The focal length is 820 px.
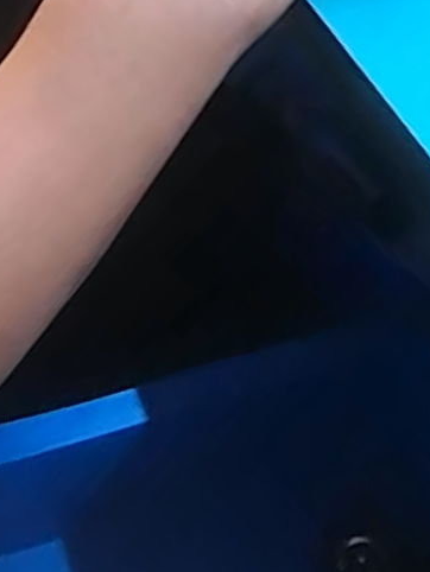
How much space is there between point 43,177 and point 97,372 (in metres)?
0.228

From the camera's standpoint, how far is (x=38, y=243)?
236 mm

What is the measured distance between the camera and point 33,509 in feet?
1.372

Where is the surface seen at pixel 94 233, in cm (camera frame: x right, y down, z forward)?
(-3.7, -1.6, 25.0)

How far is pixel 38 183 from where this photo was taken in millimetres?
229

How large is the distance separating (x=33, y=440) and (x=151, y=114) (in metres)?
0.150

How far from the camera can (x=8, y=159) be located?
229mm

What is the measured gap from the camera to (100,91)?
8.93 inches

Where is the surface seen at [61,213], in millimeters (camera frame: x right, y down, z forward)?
(-45, -21, 236)

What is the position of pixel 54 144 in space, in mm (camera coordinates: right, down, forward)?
(-46, -40, 229)

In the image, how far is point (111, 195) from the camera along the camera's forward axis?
0.245 metres

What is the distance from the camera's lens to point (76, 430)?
0.327 m

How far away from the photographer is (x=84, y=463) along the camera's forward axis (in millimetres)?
445

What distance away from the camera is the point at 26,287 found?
0.793ft
